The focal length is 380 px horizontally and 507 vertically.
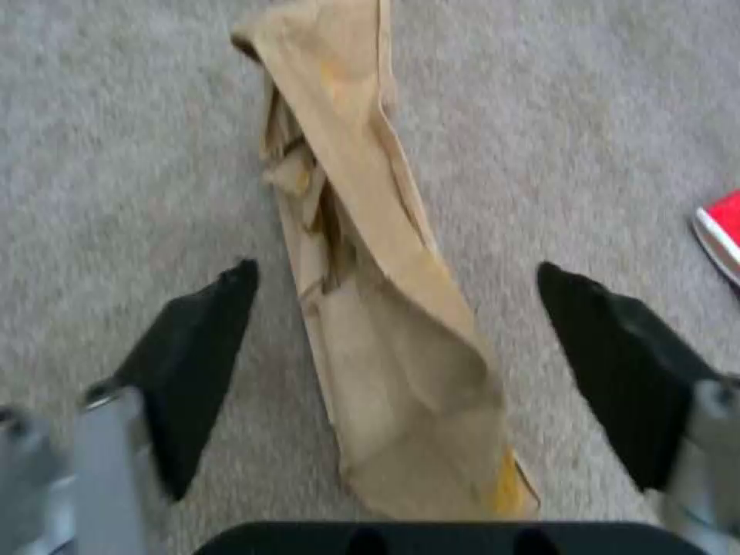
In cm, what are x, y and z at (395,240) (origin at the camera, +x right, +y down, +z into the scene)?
(0.8, -1.0, 12.7)

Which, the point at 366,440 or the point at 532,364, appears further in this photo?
the point at 532,364

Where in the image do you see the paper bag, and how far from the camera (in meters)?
(378, 331), 0.140 meters

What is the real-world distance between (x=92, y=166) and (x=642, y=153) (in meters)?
0.388

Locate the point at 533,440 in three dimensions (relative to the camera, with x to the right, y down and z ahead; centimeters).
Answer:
(8.7, 6.5, 20.1)

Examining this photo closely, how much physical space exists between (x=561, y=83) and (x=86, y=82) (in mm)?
325

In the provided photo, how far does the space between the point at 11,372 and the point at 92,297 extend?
3.2 centimetres

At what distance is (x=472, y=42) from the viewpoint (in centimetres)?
28.6

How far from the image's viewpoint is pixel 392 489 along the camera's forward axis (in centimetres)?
14.1

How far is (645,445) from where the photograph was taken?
3.34 inches

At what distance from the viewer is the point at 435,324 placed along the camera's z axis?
0.393ft

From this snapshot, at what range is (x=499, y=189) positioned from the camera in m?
0.248

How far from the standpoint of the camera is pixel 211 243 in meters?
0.177

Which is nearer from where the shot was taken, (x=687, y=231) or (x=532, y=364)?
(x=532, y=364)

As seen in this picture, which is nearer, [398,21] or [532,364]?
[532,364]

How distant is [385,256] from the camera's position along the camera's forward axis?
121mm

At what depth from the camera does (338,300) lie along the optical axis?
151mm

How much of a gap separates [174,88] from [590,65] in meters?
0.334
